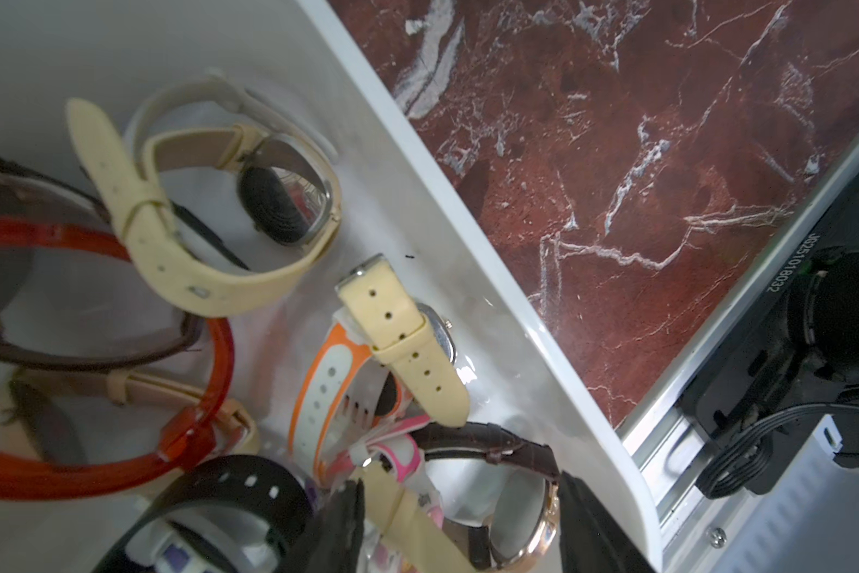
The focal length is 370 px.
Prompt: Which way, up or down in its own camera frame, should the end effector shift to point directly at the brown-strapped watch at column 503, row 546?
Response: Down.

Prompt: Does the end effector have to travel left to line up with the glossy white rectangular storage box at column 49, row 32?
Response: Yes.

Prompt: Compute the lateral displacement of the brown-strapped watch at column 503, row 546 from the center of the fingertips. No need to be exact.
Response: Right by 17 millimeters.

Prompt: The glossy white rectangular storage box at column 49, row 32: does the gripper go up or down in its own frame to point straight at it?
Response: Up.

